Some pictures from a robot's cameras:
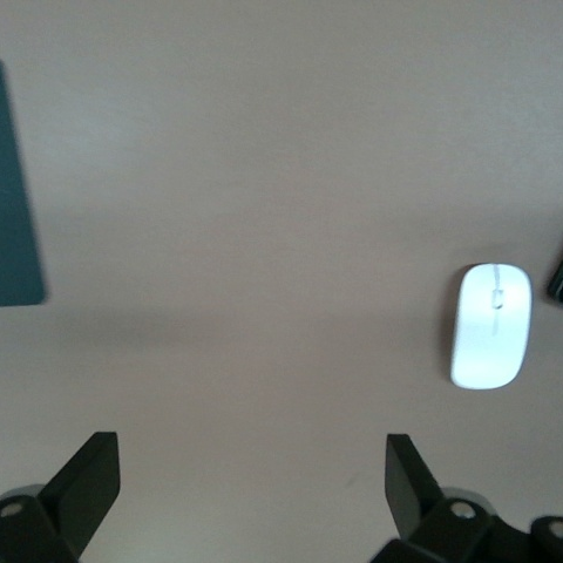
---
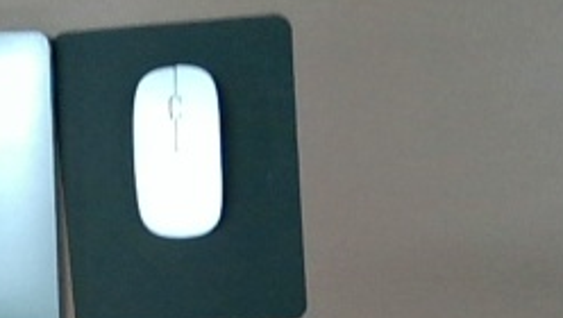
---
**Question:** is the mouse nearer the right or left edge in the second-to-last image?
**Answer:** Right.

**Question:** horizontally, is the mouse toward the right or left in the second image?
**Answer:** Left.

